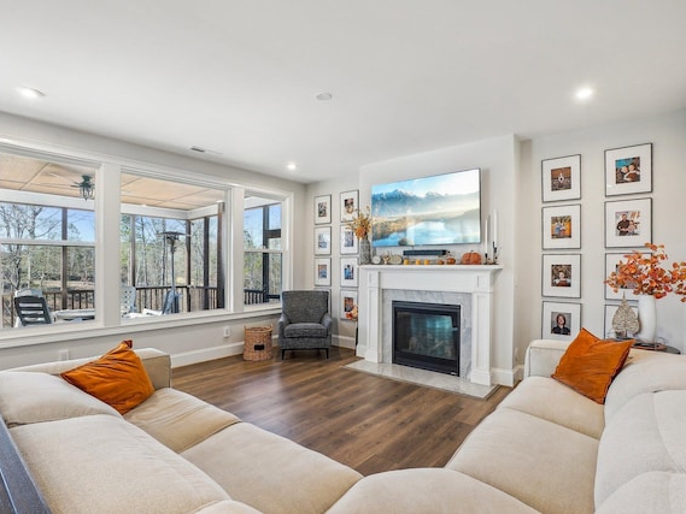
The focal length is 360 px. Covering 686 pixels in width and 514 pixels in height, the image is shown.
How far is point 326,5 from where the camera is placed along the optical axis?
72.0 inches

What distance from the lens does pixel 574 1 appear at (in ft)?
5.90

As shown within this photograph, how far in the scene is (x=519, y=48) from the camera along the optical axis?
2.19 metres

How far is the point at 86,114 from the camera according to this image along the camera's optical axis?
124 inches

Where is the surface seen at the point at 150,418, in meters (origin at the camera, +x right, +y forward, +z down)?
(-0.97, 1.80, 0.81)

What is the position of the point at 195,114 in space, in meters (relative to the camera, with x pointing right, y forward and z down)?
(-1.31, 3.19, -1.26)

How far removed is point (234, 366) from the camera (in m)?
4.35

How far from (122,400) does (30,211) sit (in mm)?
2733

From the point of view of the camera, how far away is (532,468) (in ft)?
4.48

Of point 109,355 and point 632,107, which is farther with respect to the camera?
point 632,107

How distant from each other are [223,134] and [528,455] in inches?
142

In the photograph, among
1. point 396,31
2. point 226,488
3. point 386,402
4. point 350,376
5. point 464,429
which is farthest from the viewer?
point 350,376

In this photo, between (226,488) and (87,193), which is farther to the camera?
(87,193)

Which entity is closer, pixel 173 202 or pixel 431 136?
pixel 431 136

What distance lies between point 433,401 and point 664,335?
6.70ft

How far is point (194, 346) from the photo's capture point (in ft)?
14.8

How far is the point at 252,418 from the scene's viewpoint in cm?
290

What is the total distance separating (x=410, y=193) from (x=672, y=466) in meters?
3.60

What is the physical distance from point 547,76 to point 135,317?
15.5ft

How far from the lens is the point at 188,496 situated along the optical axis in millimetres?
853

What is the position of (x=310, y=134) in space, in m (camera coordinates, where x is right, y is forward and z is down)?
(-0.33, 3.67, -1.25)

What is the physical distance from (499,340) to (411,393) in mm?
1094

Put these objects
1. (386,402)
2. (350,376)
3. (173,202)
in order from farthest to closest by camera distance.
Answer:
(173,202) > (350,376) > (386,402)
